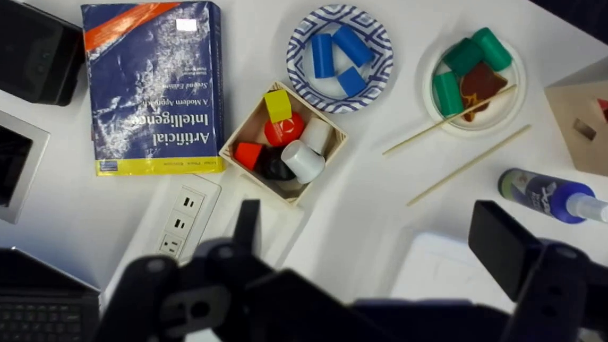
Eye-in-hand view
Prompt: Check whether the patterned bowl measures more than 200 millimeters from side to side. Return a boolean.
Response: False

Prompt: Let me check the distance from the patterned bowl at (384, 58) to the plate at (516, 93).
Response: 208 millimeters.

